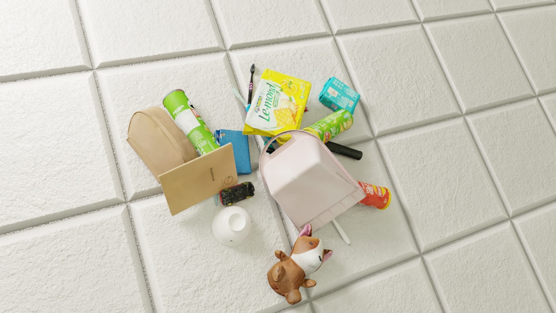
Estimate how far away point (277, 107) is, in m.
1.157
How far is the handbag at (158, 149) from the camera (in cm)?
106.6
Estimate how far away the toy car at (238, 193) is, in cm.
113.0
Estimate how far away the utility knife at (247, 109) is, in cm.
122.2
